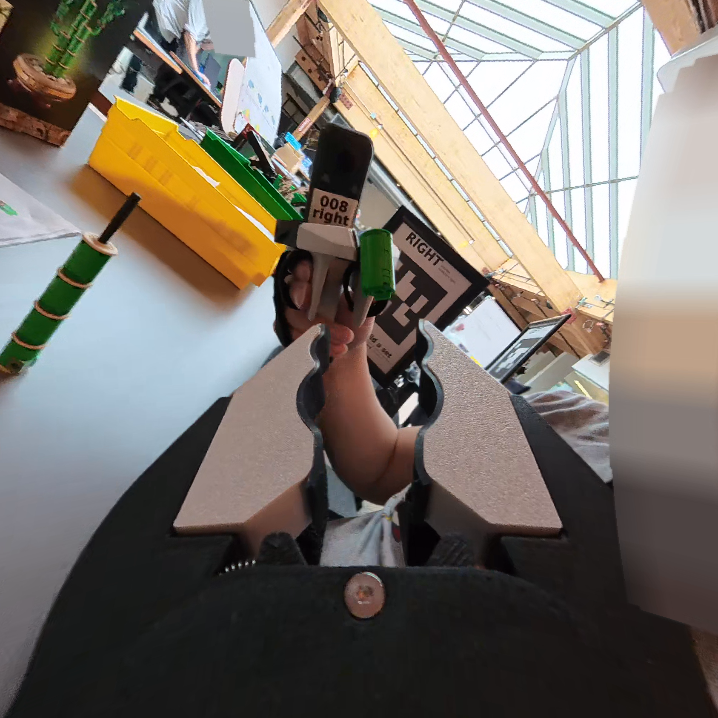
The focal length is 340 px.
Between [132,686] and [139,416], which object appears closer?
[132,686]

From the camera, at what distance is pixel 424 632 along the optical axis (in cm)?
4.6

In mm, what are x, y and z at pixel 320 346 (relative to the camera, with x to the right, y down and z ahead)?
(-13, -5, 121)

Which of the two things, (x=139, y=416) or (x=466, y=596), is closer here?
(x=466, y=596)

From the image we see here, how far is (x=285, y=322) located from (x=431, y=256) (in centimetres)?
50.1

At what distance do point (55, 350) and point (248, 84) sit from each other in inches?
56.02

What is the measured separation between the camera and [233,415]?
90 millimetres

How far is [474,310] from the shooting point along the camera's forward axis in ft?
13.37

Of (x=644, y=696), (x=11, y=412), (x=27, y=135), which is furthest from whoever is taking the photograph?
(x=27, y=135)

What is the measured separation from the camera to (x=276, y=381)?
3.97 inches

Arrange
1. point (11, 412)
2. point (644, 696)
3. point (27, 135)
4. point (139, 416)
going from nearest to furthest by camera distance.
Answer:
point (644, 696)
point (11, 412)
point (139, 416)
point (27, 135)

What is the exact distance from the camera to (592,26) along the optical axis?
463.8 centimetres

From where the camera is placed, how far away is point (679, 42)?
1.77m

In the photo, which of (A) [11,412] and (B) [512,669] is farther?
(A) [11,412]

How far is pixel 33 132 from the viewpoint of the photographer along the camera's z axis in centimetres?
44.1

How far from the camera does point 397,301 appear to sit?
2.395 feet

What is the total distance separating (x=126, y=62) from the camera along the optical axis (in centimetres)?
336.6

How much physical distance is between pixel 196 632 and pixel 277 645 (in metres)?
0.01

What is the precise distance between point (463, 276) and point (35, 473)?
0.65 meters

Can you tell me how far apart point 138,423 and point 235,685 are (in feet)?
0.88

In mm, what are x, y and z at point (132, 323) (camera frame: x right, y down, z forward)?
(-214, -36, 339)

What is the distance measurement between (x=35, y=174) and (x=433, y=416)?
0.53 meters

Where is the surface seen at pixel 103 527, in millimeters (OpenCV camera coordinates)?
(-47, 31, 66)
